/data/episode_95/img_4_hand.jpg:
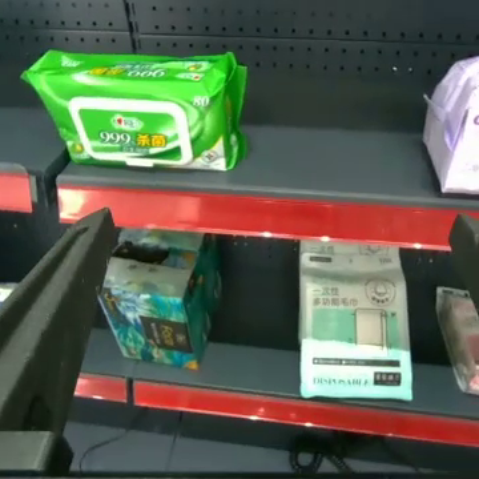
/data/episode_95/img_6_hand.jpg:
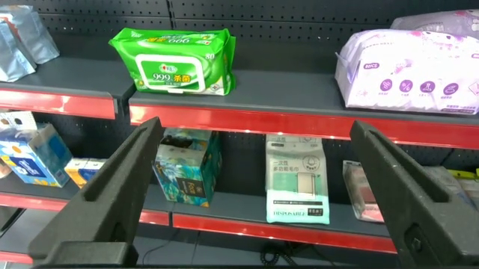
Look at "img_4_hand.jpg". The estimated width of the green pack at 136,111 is 10.7 cm.
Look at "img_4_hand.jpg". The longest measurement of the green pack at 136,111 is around 18.5 cm.
